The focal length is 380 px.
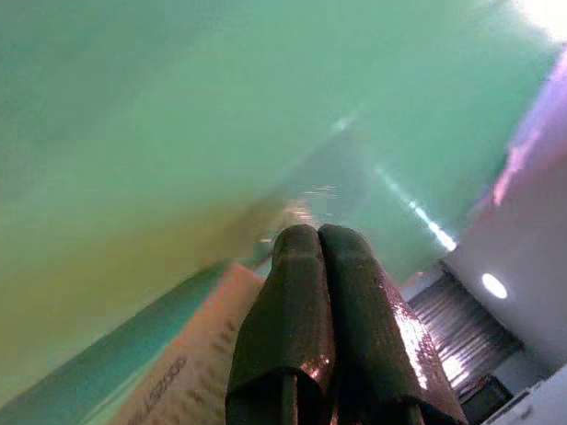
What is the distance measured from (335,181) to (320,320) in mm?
55

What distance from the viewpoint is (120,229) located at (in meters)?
0.07

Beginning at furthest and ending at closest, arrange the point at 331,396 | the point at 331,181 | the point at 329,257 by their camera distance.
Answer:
the point at 331,181 → the point at 329,257 → the point at 331,396

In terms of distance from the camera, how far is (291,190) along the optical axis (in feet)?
0.32

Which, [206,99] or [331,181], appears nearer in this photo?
[206,99]

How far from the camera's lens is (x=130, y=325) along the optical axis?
91 mm

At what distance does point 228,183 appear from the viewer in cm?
7.9

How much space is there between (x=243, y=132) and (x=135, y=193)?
2.3cm

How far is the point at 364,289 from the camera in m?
0.07

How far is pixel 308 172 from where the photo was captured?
3.76 inches

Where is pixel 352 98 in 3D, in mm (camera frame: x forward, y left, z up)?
(85, -16, 26)

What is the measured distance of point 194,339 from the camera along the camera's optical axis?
3.17 inches

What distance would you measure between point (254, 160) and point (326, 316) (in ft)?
0.12

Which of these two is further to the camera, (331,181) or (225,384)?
(331,181)

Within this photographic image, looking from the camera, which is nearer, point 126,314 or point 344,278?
point 344,278

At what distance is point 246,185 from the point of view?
3.26 inches

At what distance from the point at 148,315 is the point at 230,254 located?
2.5 cm

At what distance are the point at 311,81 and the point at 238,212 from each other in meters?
0.03

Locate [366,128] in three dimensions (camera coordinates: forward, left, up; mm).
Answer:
(97, -21, 22)

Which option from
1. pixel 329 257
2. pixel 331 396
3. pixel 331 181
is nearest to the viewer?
pixel 331 396

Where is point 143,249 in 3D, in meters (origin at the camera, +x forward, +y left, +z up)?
(0.076, 0.028, -0.008)

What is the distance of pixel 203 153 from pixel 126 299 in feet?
0.13

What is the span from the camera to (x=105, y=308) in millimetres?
83
